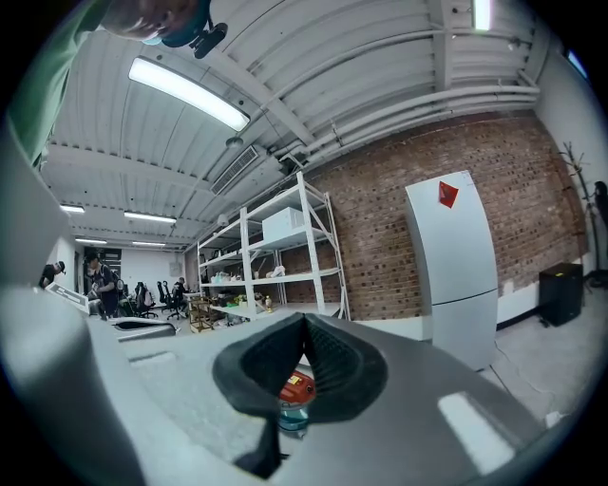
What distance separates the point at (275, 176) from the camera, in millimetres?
2089 millimetres.
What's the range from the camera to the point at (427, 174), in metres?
1.190 metres.
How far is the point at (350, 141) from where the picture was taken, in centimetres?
148.7 centimetres.
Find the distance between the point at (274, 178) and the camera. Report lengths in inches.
84.5 inches.
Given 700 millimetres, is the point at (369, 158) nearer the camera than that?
No.
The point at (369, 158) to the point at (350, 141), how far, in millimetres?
316 millimetres.
